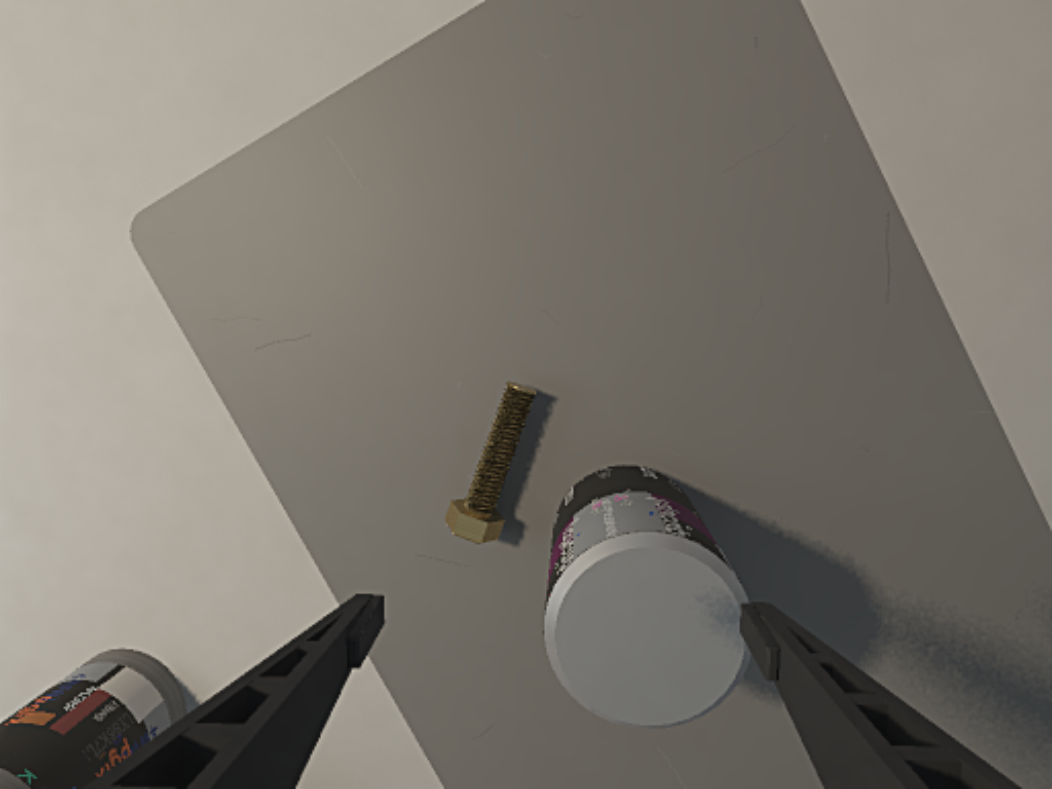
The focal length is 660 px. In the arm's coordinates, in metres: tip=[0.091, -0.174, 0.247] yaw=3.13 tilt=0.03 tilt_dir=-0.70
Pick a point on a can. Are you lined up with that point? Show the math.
Can: pixel (642, 603)
Going straight down, the gripper lands at: (569, 424)
Error right in the image ≈ 0.027 m
Error up in the image ≈ -0.045 m
Image right, in the arm's axes = (cos(yaw), sin(yaw)) = (cos(3.13), sin(3.13)) = (-1.000, 0.012)
Image up, in the arm's axes = (-sin(yaw), cos(yaw)) = (-0.012, -1.000)
Move = error right × image right + error up × image up = 0.027 × (-1.000, 0.012) + (-0.045) × (-0.012, -1.000) = (-0.026, 0.045) m
Target = tip + move = (0.091, -0.174) + (-0.026, 0.045) = (0.065, -0.129) m
Length of the move = √((-0.026)² + 0.045²) = 0.052 m
Lined up (within 0.02 m)? 0.052 ≥ 0.02, so no
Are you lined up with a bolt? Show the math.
Bolt: pixel (492, 471)
Going straight down, the gripper lands at: (569, 424)
Error right in the image ≈ -0.038 m
Error up in the image ≈ -0.021 m
Image right, in the arm's axes = (cos(yaw), sin(yaw)) = (cos(3.13), sin(3.13)) = (-1.000, 0.012)
Image up, in the arm's axes = (-sin(yaw), cos(yaw)) = (-0.012, -1.000)
Move = error right × image right + error up × image up = -0.038 × (-1.000, 0.012) + (-0.021) × (-0.012, -1.000) = (0.038, 0.021) m
Target = tip + move = (0.091, -0.174) + (0.038, 0.021) = (0.129, -0.153) m
Length of the move = √(0.038² + 0.021²) = 0.043 m
Lined up (within 0.02 m)? 0.043 ≥ 0.02, so no
